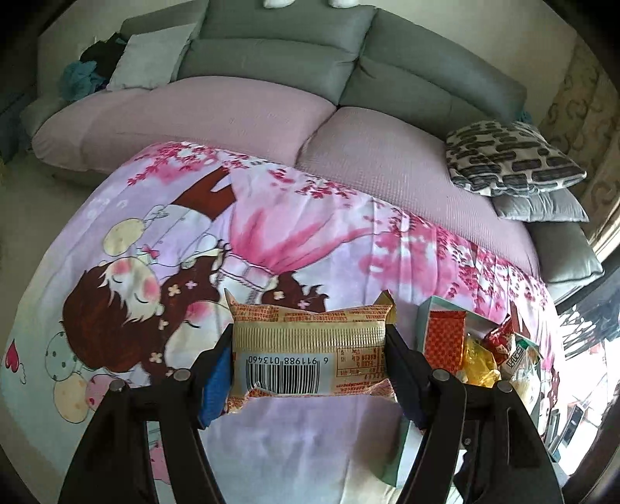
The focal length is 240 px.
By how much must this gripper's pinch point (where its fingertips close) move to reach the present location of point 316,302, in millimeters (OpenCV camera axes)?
(9, 5, 135)

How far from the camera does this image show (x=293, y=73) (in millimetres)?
693

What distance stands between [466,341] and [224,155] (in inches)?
18.59

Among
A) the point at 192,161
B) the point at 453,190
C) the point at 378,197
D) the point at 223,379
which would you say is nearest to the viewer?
the point at 223,379

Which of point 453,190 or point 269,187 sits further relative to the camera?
point 453,190

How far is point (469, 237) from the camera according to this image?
1.369 ft

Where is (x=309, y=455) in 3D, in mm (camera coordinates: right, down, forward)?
(1, 180, 175)

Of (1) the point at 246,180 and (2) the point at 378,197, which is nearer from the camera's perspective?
(1) the point at 246,180

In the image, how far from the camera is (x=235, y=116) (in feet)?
1.599

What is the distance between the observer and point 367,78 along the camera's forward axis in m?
0.677

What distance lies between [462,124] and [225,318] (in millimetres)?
1010

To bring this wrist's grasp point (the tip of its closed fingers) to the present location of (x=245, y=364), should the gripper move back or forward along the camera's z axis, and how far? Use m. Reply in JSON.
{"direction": "back", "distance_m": 0.046}

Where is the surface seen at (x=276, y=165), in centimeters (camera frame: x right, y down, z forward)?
(-5.8, -18.1, 39.5)

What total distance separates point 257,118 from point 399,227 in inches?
17.02

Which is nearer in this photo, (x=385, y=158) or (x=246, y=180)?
(x=246, y=180)

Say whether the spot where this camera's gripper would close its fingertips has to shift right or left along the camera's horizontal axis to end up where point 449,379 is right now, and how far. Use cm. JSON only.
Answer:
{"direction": "right", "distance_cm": 4.8}

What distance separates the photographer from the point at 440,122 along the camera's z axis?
686mm

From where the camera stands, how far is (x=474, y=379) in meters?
0.187

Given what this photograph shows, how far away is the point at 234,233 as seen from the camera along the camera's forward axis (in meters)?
0.286

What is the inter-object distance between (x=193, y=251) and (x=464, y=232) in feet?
1.625

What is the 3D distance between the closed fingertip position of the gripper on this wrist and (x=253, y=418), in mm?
132

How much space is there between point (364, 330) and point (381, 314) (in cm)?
1.3

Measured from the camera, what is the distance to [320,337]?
0.296 ft

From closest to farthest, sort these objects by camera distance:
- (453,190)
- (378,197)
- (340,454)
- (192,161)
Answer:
(340,454) → (192,161) → (378,197) → (453,190)

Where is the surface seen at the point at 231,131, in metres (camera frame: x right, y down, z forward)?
(-0.173, -0.305, 0.453)

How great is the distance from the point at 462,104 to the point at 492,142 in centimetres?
38.6

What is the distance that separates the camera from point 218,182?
0.328 meters
